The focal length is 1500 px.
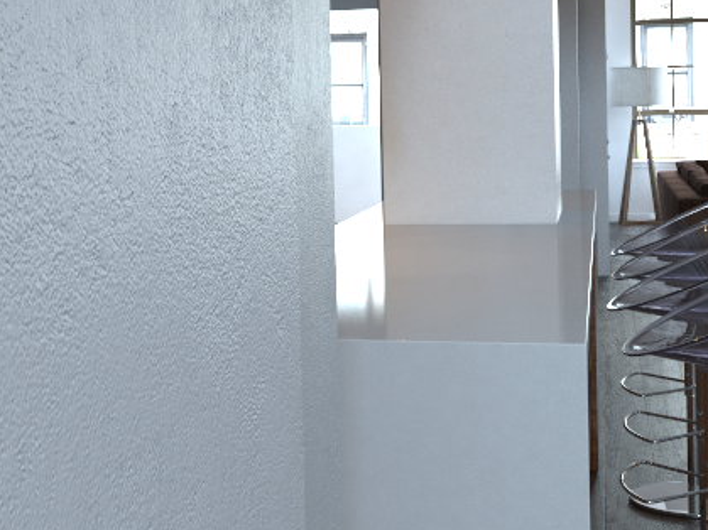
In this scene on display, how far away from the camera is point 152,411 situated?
54 cm

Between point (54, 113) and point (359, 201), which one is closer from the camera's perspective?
point (54, 113)

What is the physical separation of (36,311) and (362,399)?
2.42 m

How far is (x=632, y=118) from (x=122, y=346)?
15.9 meters

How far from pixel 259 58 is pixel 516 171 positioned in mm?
4694

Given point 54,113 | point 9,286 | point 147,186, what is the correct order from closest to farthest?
point 9,286 < point 54,113 < point 147,186

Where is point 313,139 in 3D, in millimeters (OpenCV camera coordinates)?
(-38, -117, 1397)

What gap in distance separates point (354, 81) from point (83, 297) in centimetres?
3210

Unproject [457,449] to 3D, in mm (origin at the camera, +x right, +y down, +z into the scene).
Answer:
(184, 336, 2822)

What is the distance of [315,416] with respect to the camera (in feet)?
4.59

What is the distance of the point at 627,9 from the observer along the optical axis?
15.7m

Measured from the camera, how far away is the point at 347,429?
9.35 feet

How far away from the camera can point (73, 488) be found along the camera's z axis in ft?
1.51

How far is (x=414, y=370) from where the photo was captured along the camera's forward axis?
2.82 m

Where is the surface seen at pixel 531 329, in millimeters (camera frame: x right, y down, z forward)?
(332, 121, 2936)

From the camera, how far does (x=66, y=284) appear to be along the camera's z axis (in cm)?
45

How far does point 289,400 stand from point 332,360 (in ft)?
2.30

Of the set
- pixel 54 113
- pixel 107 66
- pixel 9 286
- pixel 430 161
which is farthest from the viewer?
pixel 430 161

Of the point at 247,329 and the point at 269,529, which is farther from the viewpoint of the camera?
the point at 269,529

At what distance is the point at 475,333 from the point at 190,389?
2.32 m

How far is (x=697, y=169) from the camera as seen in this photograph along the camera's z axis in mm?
13203

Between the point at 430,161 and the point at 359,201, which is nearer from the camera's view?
the point at 430,161

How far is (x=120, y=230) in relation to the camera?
1.66ft
